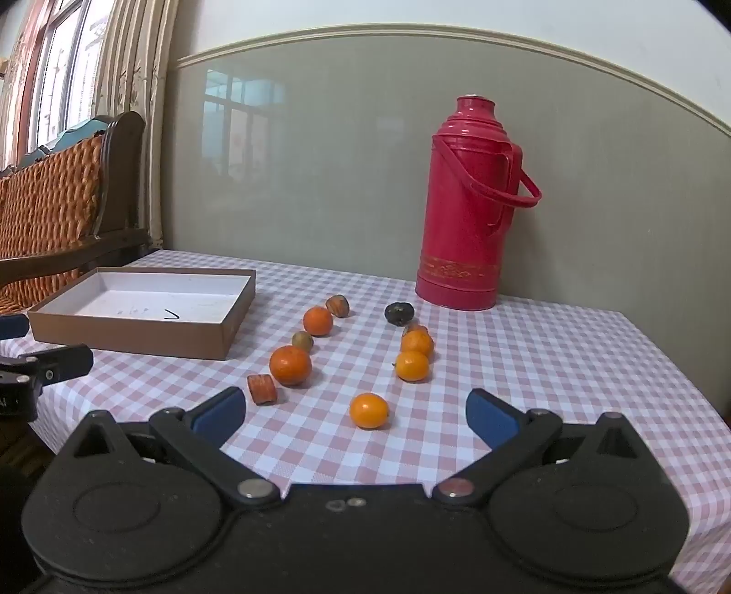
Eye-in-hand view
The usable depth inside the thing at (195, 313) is 41 mm.
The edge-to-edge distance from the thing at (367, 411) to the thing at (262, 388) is 69 mm.
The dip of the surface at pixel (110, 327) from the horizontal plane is 88°.
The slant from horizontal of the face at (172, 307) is 2°.
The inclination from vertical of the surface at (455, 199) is 3°.
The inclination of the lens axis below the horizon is 20°.
